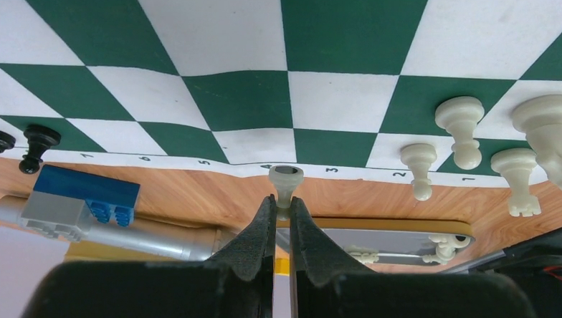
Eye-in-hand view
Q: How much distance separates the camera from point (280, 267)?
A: I'd estimate 51.6 cm.
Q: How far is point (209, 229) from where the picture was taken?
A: 33.5 cm from the camera.
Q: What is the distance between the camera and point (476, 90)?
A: Roughly 10.3 cm from the viewpoint.
